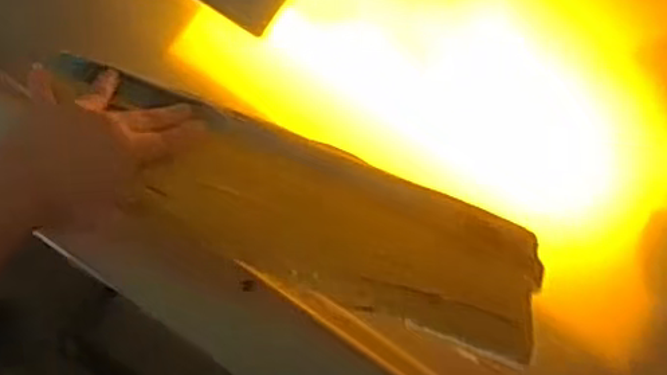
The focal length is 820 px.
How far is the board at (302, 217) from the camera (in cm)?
62.9
